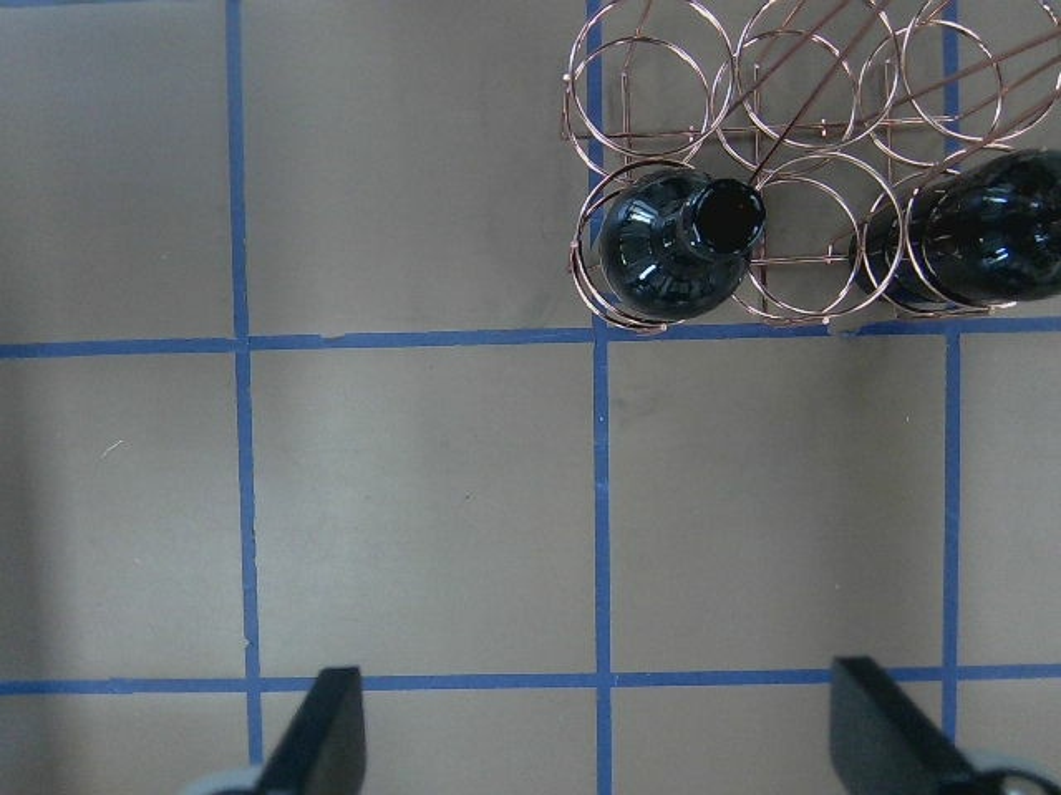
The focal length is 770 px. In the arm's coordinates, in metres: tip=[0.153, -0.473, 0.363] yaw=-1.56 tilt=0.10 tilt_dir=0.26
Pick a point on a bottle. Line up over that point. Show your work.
Bottle: pixel (680, 232)
Going straight down, the gripper lands at: (568, 485)
Gap right in the picture ≈ 0.039 m
Gap up in the picture ≈ 0.120 m
Picture right, in the arm's axes = (cos(yaw), sin(yaw)) = (cos(-1.56), sin(-1.56)) = (0.011, -1.000)
Picture up, in the arm's axes = (-sin(yaw), cos(yaw)) = (1.000, 0.011)
Move = gap right × picture right + gap up × picture up = 0.039 × (0.011, -1.000) + 0.120 × (1.000, 0.011) = (0.120, -0.038) m
Goal = tip + move = (0.153, -0.473) + (0.120, -0.038) = (0.273, -0.511) m
Distance to move = √(0.120² + (-0.038)²) = 0.126 m
Lined up before moving (within 0.02 m)? 0.126 ≥ 0.02, so no
